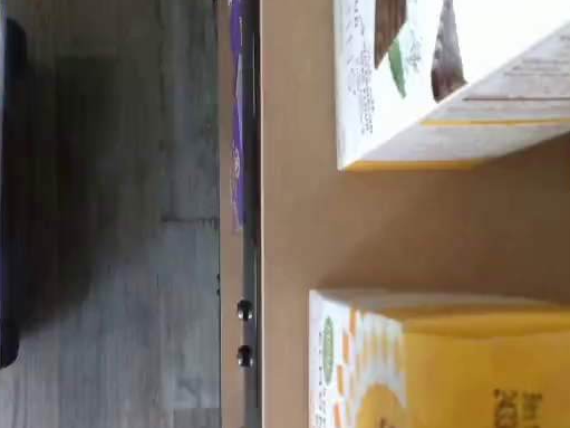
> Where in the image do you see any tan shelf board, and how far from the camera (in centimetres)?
(290, 206), 25.3 cm
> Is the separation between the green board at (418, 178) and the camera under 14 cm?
This photo doesn't show any green board.
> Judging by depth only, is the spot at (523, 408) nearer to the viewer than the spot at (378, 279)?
Yes
